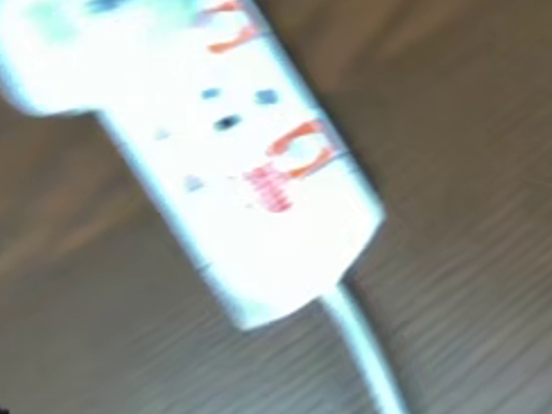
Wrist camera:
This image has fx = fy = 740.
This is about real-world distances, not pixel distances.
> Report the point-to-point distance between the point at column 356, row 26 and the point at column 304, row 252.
3.6 in
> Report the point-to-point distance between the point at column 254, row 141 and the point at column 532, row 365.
5.6 in
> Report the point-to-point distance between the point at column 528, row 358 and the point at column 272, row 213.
4.7 in
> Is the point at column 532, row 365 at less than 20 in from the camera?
yes
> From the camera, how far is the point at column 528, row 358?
11.4 in
